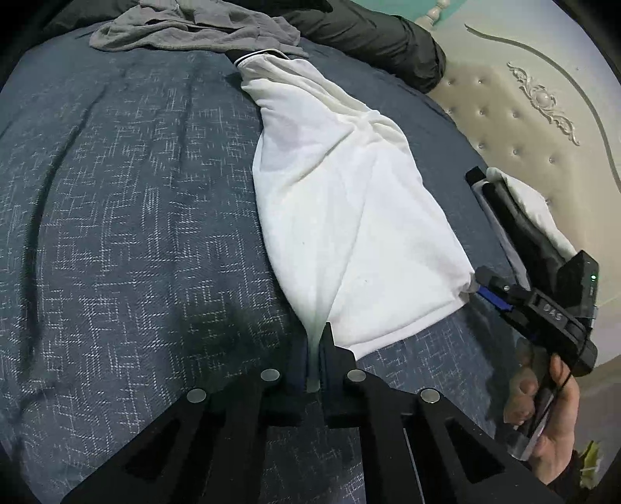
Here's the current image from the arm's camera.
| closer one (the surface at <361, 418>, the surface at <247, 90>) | The surface at <361, 418>. |
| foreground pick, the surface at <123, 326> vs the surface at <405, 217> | The surface at <123, 326>. |
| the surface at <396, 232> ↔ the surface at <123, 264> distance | 207 mm. |
